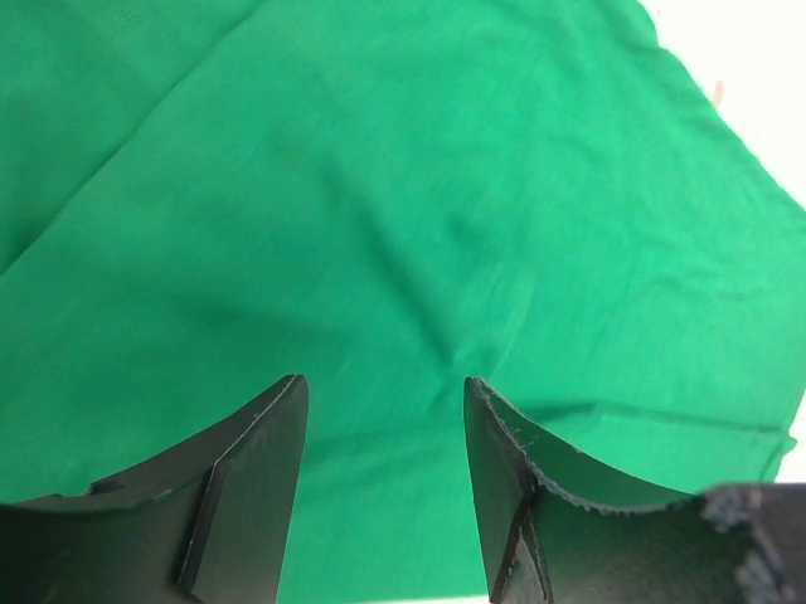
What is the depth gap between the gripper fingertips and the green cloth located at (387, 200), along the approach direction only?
About 8.4 cm
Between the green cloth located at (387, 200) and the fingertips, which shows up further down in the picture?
The fingertips
